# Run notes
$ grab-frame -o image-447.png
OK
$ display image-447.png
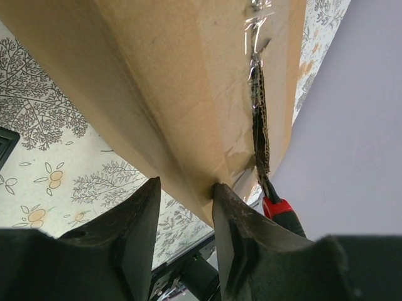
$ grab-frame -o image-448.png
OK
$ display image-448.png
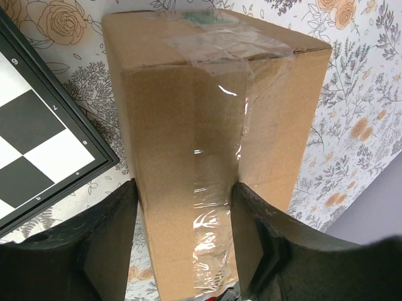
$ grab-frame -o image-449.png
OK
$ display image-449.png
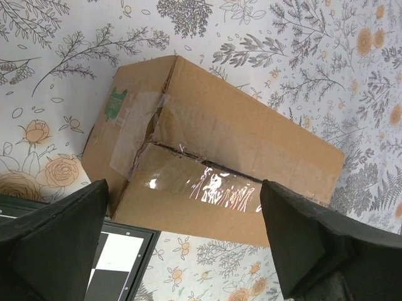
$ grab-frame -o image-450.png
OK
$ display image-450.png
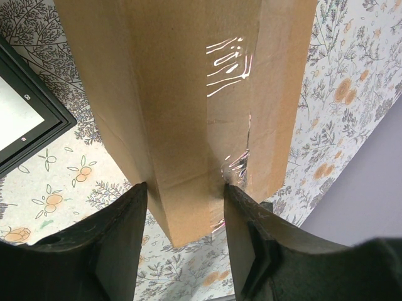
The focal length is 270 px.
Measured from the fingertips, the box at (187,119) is 53 millimetres away.
